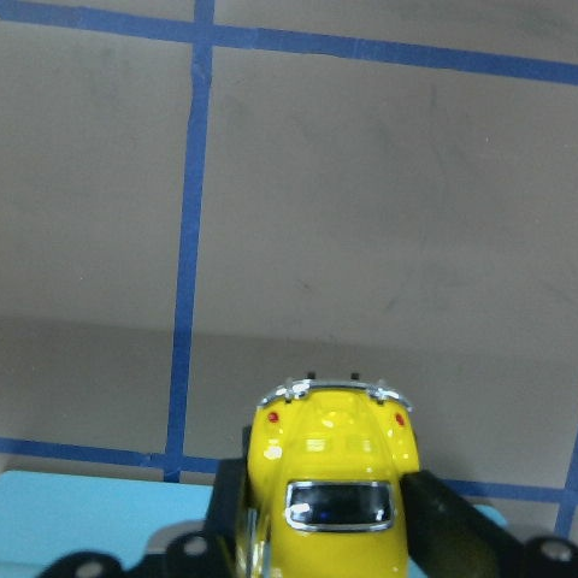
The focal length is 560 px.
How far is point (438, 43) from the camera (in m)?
0.284
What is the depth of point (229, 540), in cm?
11.4
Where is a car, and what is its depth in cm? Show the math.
Location: (332, 442)
Opposite edges: (248, 477), (398, 481)
Size in the image = √((398 − 248)² + (481 − 477)²) = 150 px
Real size ≈ 3.9 cm
Depth = focal length × real size ÷ size in the image = 560 × 3.9 ÷ 150 = 14.6 cm
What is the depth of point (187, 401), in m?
0.325
